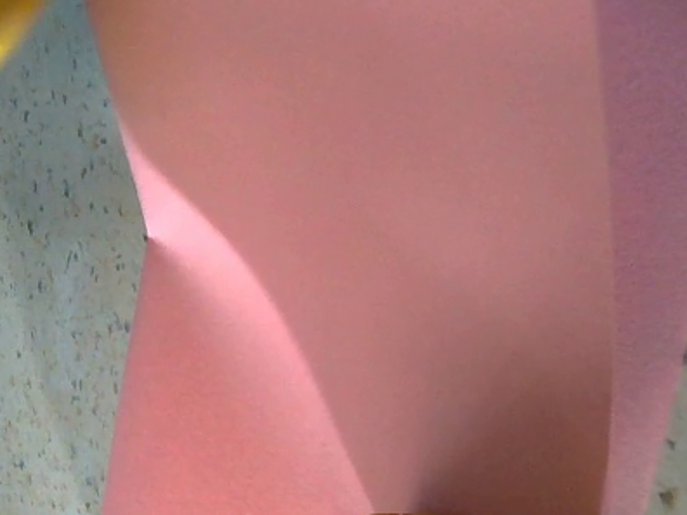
The distance from the camera to the spot at pixel 47,500 comes out to 7.7 inches.
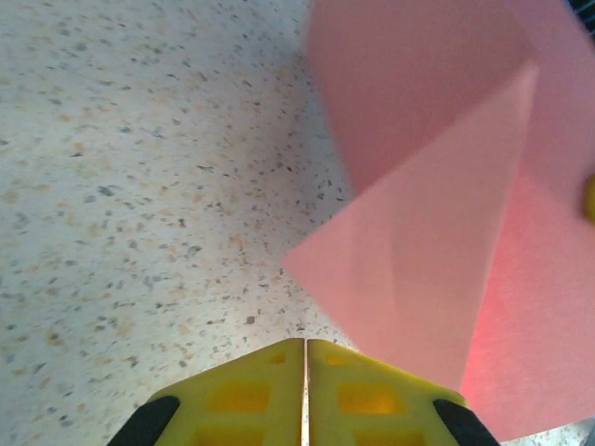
The distance from the camera to the spot at pixel 319,140 comes out to 7.8 inches.
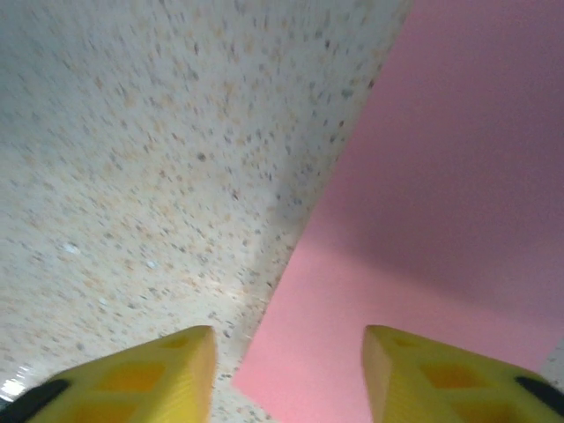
The distance from the camera to the spot at pixel 387,209 comes out to 5.5 inches.
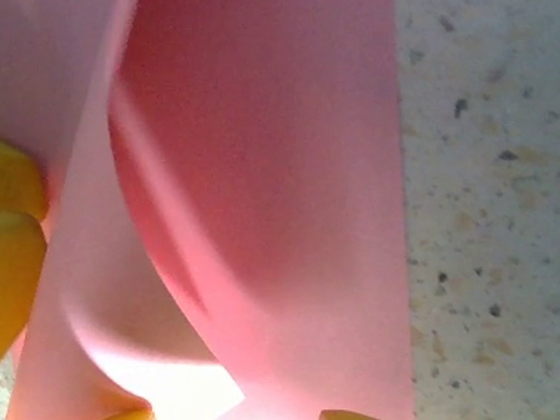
The distance from the camera to the spot at pixel 257,330 comes out to 4.1 inches.
